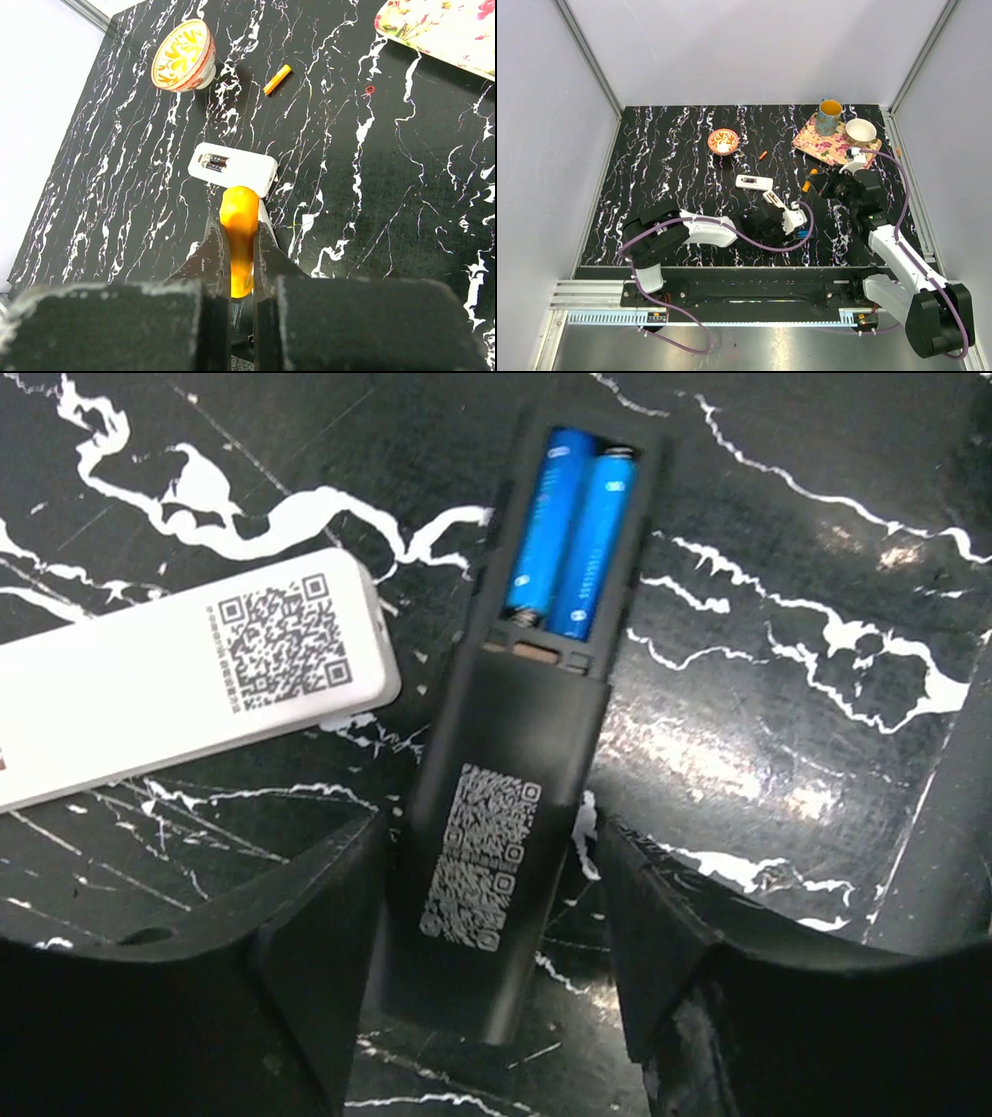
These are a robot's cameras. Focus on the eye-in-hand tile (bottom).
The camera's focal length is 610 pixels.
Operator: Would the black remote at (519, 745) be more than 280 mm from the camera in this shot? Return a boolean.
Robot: false
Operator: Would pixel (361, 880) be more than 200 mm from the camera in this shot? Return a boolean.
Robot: false
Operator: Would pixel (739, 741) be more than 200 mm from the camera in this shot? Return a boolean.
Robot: false
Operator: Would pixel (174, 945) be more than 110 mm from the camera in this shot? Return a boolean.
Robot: false
